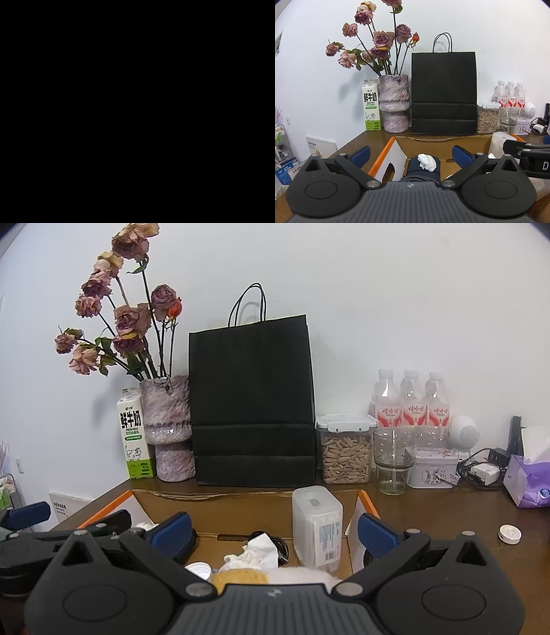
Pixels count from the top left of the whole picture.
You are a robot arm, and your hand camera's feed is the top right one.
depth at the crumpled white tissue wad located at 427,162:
23.4 cm
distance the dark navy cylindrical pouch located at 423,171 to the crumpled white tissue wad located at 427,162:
2.2 cm
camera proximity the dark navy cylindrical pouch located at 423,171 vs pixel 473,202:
Pixel 473,202
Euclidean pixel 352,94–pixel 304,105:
57.7 cm
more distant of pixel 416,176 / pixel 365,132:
Pixel 365,132
